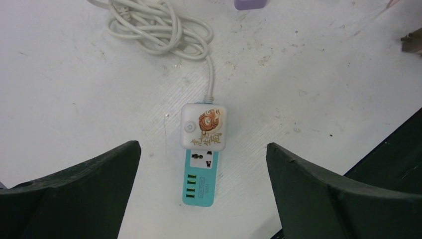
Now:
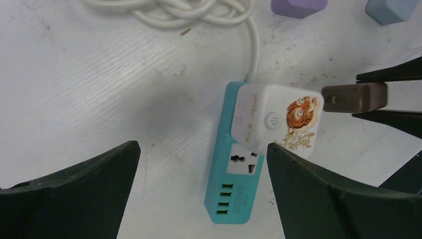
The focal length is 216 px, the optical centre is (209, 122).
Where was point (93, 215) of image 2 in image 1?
on the gripper
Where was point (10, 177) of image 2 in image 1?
[91, 142]
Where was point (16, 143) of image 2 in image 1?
[92, 121]
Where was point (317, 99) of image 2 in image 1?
moved
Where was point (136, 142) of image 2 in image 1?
on the gripper
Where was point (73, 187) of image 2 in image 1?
on the gripper
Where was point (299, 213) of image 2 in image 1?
on the gripper
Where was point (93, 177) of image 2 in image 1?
on the gripper
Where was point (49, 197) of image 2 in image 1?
on the gripper
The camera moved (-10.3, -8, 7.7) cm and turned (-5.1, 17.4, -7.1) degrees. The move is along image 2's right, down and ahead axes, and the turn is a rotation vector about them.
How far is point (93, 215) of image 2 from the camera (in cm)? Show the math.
Same point in image 1: it moves with the camera, so can't triangulate
Depth by eye ≈ 9.3 cm
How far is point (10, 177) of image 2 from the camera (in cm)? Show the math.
Same point in image 1: (91, 142)
Lens distortion: small
With the camera's turn undone = (91, 142) rotated by (5.1, -17.4, 7.1) degrees = (-15, 102)
Disparity in y = 102 − 177 = -75 px
Pixels from centre = 102 − 122 = -20 px
Depth = (focal length × move down − pixels from centre × move ahead) / disparity = (216 × (-8) − (-20) × 7.7) / (-75) = (-1728 − (-154)) / (-75) = -1574 / (-75) = 21.0 cm
